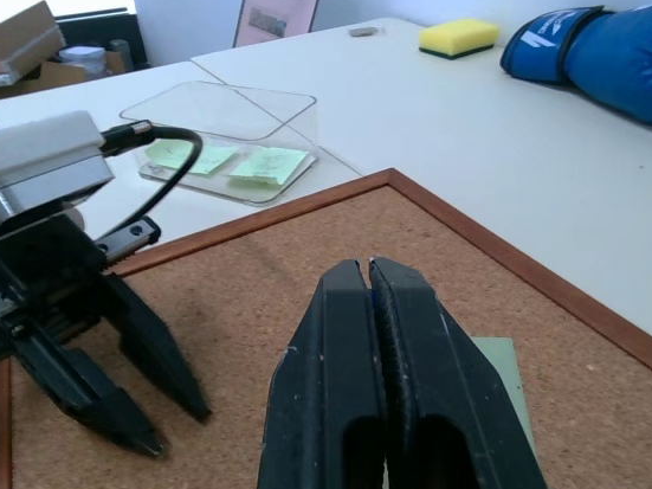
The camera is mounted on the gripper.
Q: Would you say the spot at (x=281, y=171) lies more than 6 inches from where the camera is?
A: yes
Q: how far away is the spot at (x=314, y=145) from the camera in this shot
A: 42.2 centimeters
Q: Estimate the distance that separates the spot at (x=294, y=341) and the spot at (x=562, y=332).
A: 20.8 centimeters
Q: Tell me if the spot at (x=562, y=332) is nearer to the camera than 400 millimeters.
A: yes
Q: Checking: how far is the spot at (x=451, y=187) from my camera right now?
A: 38.4 centimeters
